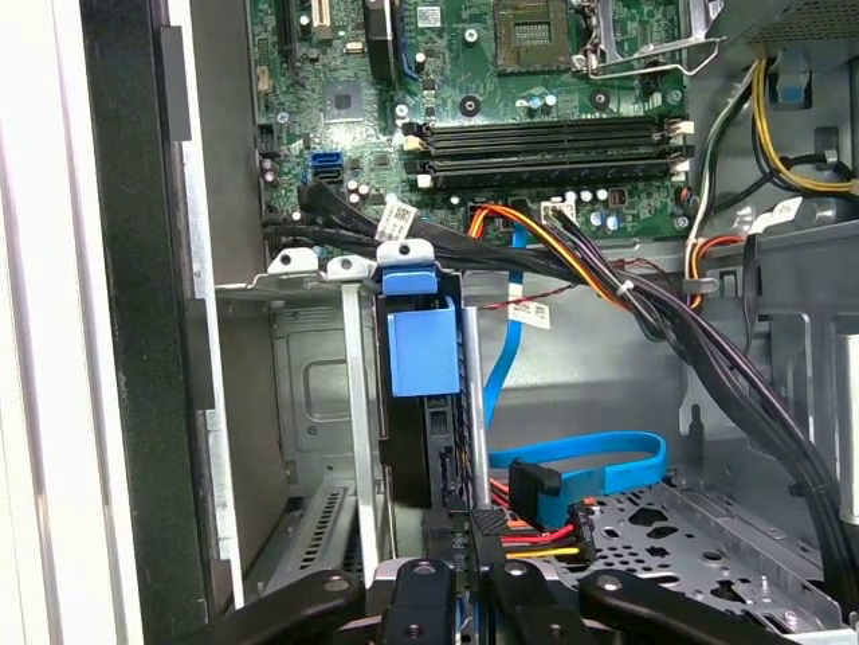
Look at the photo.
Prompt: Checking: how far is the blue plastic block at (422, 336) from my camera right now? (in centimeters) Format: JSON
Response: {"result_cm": 16.4}

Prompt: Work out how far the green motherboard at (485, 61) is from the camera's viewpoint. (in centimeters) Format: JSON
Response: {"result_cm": 30.0}

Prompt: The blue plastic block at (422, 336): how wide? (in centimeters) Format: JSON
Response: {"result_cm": 2.1}

